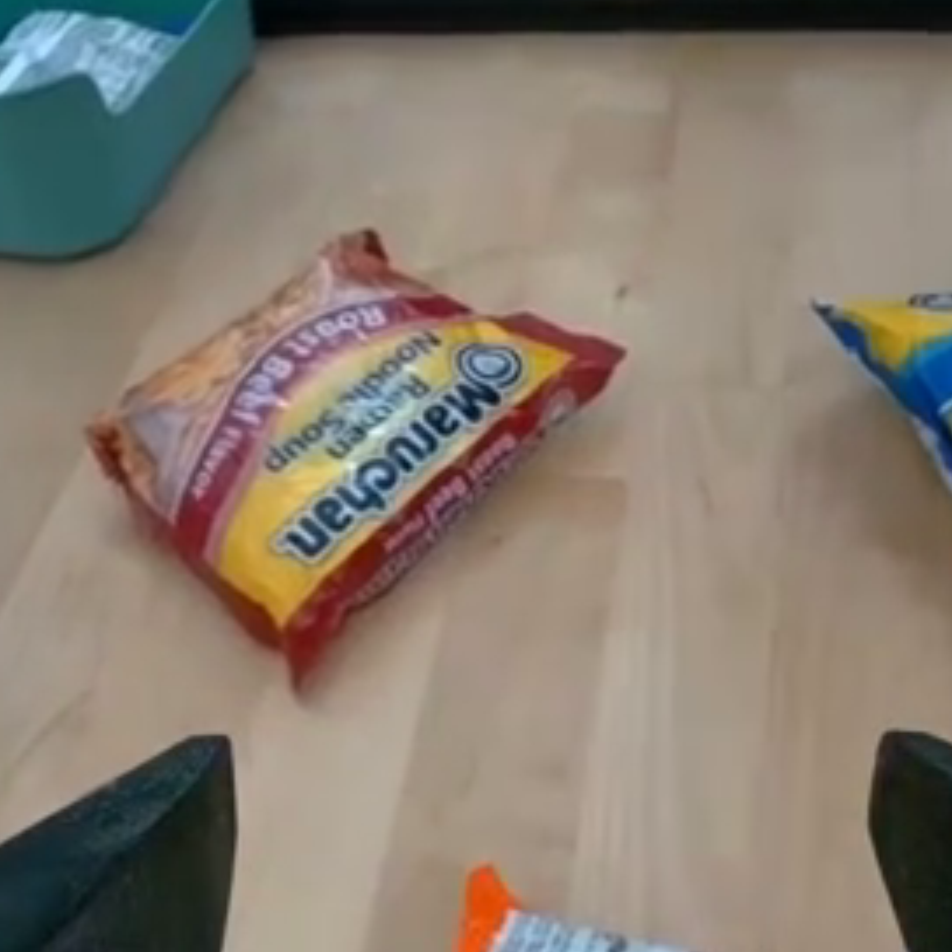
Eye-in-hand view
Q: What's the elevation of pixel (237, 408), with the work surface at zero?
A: about 4.2 centimetres
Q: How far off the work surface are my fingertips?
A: about 16.8 centimetres
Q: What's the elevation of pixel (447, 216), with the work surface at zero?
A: about 0.0 centimetres
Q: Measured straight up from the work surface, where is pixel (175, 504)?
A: about 2.9 centimetres
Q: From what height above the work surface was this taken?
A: about 26.7 centimetres
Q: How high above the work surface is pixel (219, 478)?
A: about 3.7 centimetres
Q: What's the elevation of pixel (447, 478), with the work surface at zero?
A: about 2.4 centimetres
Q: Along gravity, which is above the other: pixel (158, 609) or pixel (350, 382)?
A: pixel (350, 382)
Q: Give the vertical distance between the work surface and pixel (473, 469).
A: about 2.1 centimetres
